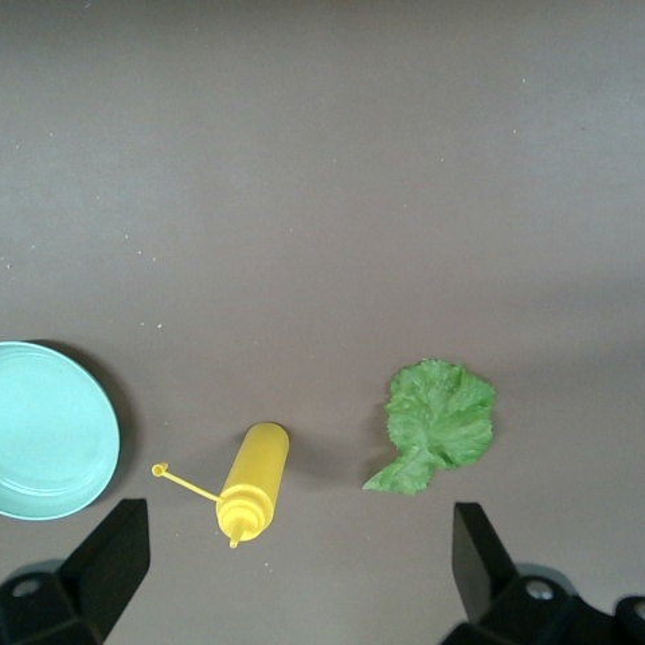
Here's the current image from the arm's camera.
Q1. How far to the left or right of where the gripper is pointing is the lettuce at 444,421? Write numbers in words.
A1. Right twelve centimetres

Q2. how far do the fingers have to go forward to get to the lettuce at 444,421
Write numbers in words.
A2. Thirty-seven centimetres

